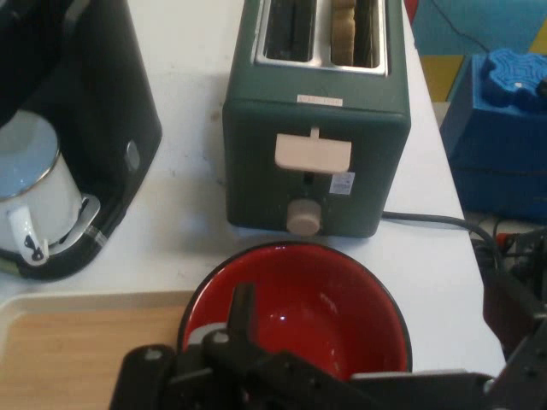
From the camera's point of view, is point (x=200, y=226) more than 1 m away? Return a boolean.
False
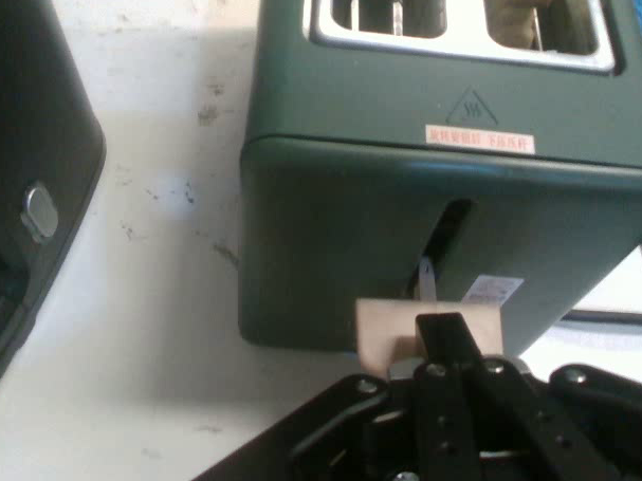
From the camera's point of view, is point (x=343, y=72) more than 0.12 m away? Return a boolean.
True
